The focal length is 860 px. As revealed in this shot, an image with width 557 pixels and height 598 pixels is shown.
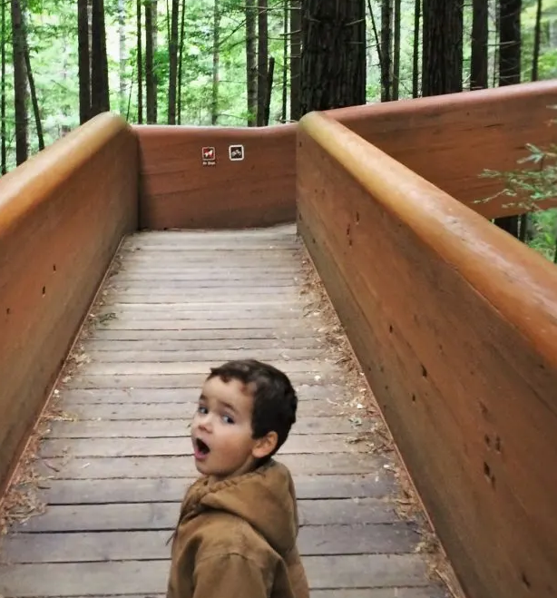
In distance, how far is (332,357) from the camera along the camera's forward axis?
15.8 ft

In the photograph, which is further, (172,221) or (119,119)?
(172,221)

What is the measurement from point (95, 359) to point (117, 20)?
18.1 m

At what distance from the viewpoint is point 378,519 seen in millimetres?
3220

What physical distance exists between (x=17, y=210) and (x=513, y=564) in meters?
2.36

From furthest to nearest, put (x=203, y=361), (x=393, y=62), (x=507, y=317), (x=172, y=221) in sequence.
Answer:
(x=393, y=62) → (x=172, y=221) → (x=203, y=361) → (x=507, y=317)

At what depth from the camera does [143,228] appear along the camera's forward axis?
343 inches

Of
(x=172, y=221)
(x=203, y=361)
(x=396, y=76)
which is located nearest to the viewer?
(x=203, y=361)

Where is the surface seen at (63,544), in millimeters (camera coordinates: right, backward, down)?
(-766, -2996, 871)

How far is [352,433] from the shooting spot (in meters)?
3.91

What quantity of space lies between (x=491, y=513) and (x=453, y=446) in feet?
1.38

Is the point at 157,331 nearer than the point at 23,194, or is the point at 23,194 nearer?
the point at 23,194

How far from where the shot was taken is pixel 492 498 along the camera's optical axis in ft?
7.94

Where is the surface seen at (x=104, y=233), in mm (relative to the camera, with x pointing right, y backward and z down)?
(-1290, -6345, -485)

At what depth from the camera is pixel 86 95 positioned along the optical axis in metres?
16.0

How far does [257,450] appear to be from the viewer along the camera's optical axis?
5.12 ft

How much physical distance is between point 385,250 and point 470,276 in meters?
1.36

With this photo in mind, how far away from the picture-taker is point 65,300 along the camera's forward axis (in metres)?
4.69

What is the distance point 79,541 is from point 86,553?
87mm

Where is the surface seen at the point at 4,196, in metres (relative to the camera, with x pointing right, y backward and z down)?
(-1.12, -3.49, -0.42)

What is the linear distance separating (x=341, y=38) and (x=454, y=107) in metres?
1.77

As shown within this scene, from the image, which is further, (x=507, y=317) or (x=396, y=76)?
(x=396, y=76)

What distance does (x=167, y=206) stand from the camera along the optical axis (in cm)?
873
